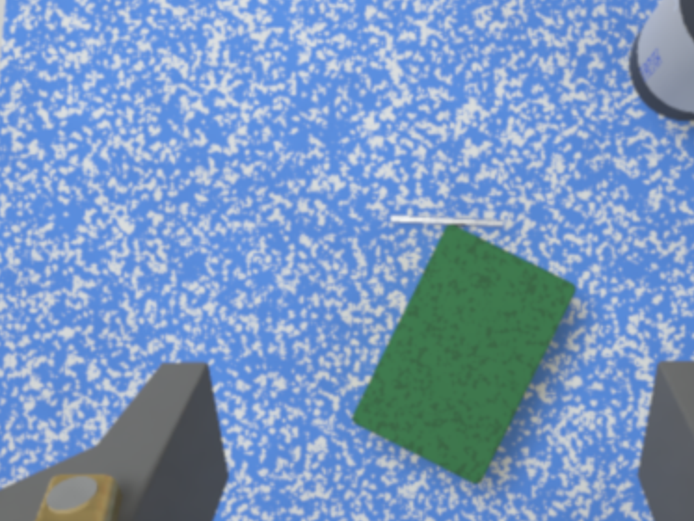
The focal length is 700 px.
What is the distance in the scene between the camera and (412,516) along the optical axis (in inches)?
11.81

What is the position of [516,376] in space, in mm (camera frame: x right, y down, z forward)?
(67, 46, 271)

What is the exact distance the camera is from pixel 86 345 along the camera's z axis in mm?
325

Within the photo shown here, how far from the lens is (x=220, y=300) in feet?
1.041

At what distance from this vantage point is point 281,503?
0.309m

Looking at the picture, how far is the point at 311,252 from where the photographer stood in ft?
1.025

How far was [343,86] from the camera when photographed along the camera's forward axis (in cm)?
31.4

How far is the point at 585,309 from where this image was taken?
0.961ft

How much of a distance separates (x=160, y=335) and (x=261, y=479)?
7.7 centimetres

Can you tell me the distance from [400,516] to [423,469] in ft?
0.074

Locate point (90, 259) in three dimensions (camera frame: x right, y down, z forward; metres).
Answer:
(-0.112, 0.000, 0.327)

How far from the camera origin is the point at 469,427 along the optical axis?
0.272 m

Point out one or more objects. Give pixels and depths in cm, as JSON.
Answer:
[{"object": "sponge", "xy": [464, 354], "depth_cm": 27.4}]
